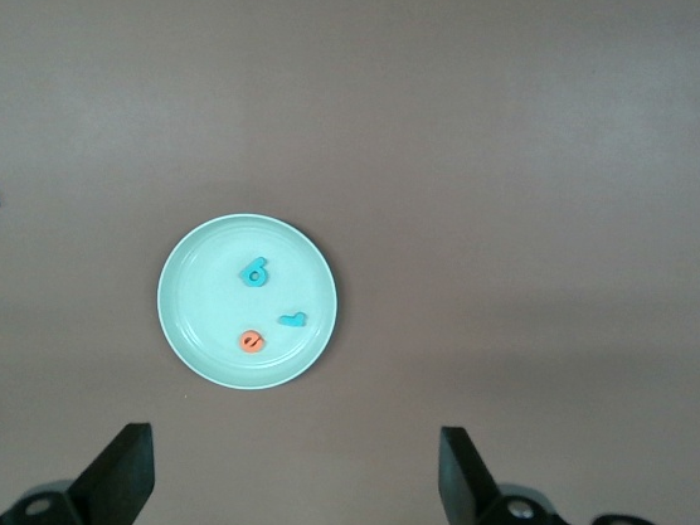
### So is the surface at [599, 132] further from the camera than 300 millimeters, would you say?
yes

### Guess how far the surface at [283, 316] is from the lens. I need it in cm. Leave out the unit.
55.5

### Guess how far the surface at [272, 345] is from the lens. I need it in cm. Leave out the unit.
56.1

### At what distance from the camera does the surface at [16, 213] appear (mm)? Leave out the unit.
542

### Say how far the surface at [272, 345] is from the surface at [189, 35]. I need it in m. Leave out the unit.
0.353

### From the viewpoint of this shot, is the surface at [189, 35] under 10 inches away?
no

